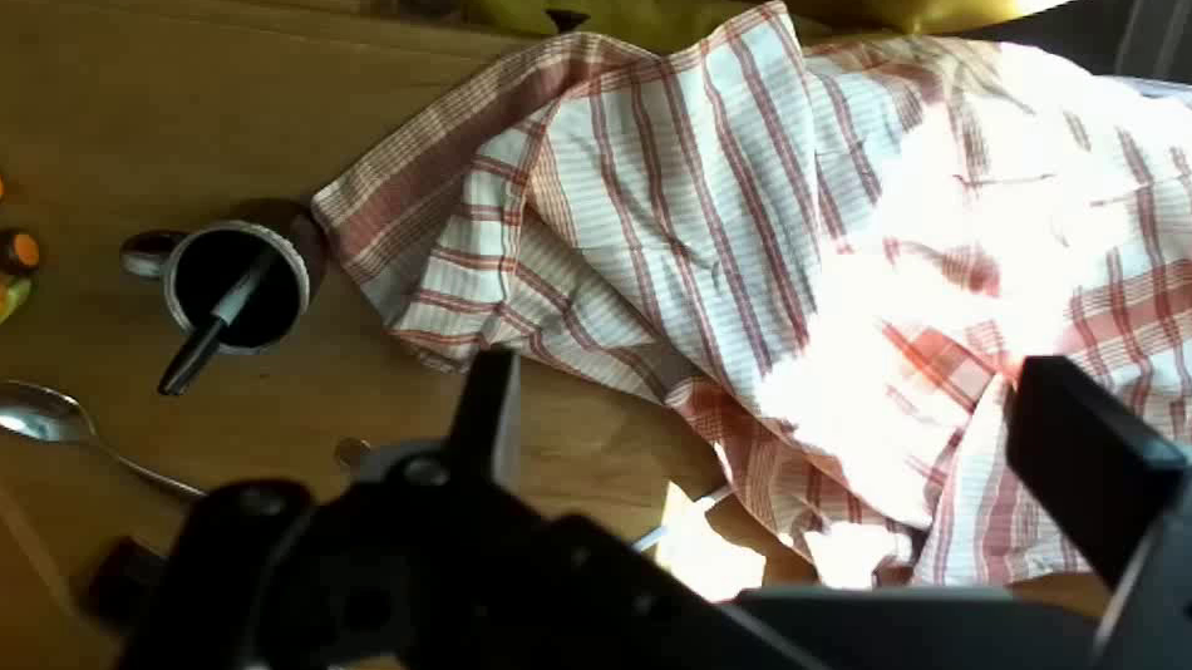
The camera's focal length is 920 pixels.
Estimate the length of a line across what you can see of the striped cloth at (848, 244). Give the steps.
Real span ≈ 34.8 cm
Edges: (795, 547), (885, 41)
Span in pixels = √((885 − 795)² + (547 − 41)²) = 514 px
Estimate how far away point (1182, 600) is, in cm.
8.6
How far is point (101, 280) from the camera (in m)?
0.577
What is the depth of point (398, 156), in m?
0.556
